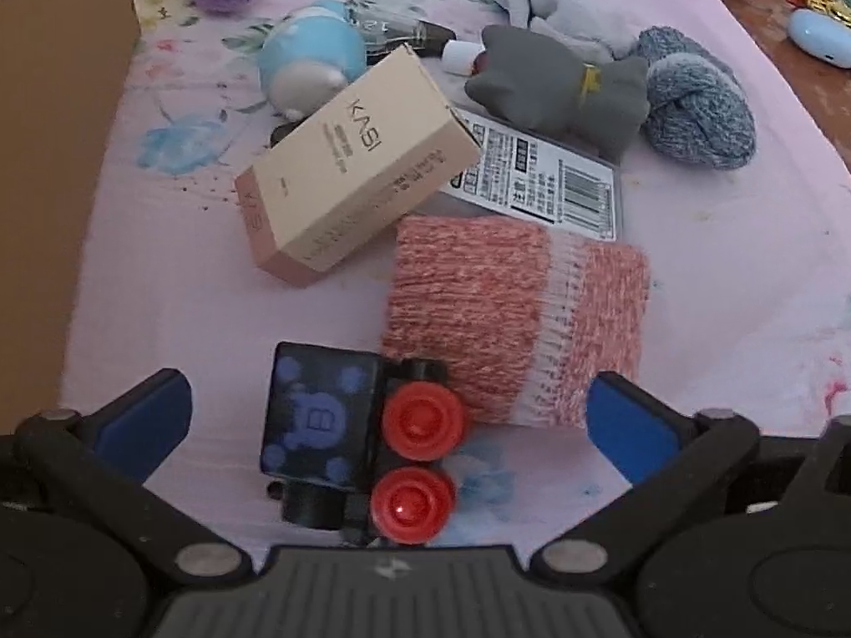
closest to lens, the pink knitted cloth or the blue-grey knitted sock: the pink knitted cloth
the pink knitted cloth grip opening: 3.0 inches
